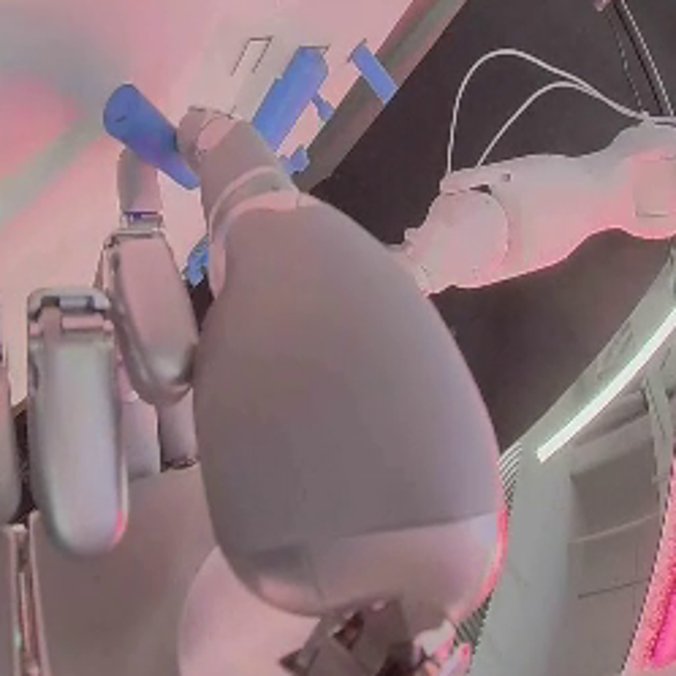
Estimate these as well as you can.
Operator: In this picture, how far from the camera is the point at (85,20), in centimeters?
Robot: 6.8
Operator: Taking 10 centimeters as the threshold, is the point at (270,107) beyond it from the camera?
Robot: Yes
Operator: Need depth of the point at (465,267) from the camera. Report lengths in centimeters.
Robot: 40.9
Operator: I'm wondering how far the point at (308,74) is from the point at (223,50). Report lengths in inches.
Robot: 1.8
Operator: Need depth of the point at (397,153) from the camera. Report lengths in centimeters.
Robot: 78.7
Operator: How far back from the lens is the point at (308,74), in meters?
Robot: 0.165
